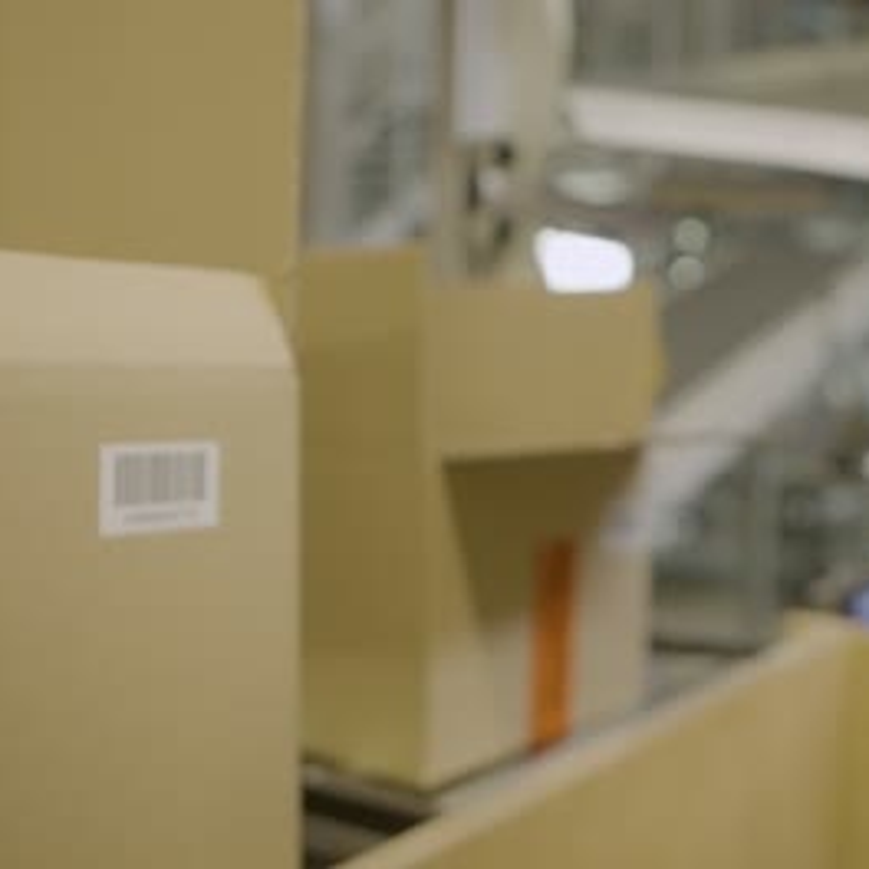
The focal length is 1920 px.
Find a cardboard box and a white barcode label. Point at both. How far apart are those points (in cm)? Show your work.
Cardboard box: pixel (469, 515), depth ~ 173.3 cm
White barcode label: pixel (159, 488), depth ~ 120.3 cm
Offset in the image plane ~ 18.2 cm
Depth offset = 173.3 - 120.3 = 53.0 cm
Distance = sqrt(offset in the image plane**2 + depth offset**2) = sqrt(18.2**2 + 53.0**2) = 56.0 cm
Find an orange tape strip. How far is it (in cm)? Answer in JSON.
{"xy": [554, 643], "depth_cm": 187.2}
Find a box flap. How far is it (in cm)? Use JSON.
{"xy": [541, 370], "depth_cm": 174.8}
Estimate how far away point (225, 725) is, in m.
1.237
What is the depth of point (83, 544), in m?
1.170
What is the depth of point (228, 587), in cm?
123.3
